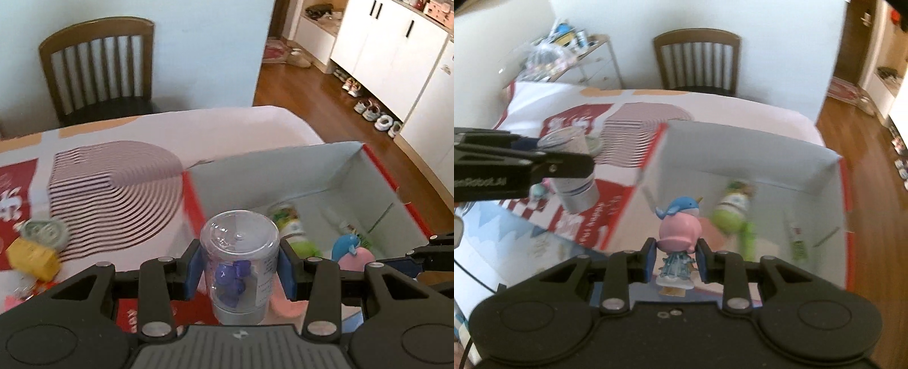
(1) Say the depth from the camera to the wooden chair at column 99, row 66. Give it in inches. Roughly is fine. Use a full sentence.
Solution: The image puts the wooden chair at column 99, row 66 at a depth of 39 inches.
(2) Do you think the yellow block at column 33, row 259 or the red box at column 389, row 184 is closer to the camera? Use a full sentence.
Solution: When the yellow block at column 33, row 259 and the red box at column 389, row 184 are compared by distance to the camera, the closer is the yellow block.
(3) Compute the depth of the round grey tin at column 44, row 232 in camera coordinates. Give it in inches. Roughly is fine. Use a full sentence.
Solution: The range from the camera to the round grey tin at column 44, row 232 is 13 inches.
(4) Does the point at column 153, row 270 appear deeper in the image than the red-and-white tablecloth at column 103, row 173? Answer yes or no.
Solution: No
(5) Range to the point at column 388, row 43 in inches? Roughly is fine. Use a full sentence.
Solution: From the lens, the point at column 388, row 43 is about 66 inches away.
